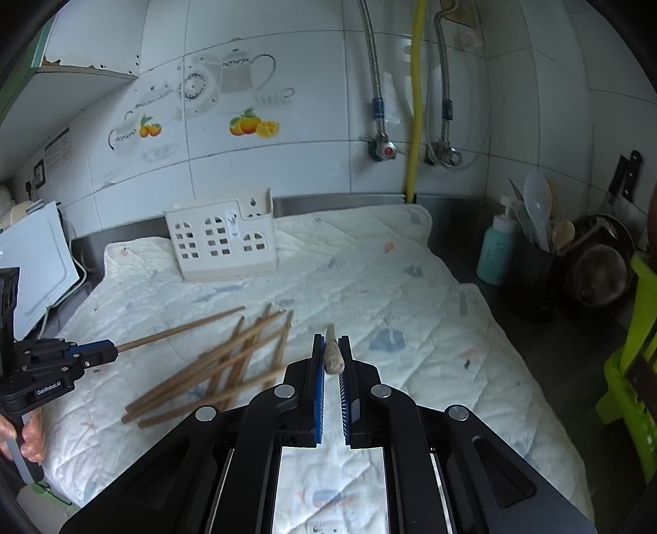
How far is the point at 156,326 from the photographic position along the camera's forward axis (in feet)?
1.035

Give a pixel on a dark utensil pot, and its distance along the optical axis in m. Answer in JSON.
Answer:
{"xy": [534, 267], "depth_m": 0.282}

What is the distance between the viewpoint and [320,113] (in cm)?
40.4

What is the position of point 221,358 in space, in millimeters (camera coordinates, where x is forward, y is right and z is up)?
(268, -125, -93)

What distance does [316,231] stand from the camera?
483mm

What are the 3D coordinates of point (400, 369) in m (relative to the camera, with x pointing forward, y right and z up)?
(0.247, 0.077, -0.094)

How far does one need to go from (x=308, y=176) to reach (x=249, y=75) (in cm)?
24.9

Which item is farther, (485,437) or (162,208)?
(162,208)

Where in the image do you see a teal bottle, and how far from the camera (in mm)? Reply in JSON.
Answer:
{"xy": [495, 255], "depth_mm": 368}

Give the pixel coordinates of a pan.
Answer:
[600, 267]

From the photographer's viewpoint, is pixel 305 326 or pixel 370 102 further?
pixel 370 102

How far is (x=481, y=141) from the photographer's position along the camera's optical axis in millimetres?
423

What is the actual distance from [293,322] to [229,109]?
0.417 metres

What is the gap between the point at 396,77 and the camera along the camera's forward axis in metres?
0.364

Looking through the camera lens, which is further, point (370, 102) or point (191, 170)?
point (191, 170)

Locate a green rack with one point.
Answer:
[629, 360]

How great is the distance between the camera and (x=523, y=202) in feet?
1.050

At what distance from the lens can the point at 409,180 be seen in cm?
46.3

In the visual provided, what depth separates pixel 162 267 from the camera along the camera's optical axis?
0.483 metres

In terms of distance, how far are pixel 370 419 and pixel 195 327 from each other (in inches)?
12.57

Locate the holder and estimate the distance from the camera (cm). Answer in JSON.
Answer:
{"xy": [224, 242], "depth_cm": 39.9}

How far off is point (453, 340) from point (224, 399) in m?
0.263

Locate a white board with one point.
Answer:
(37, 263)
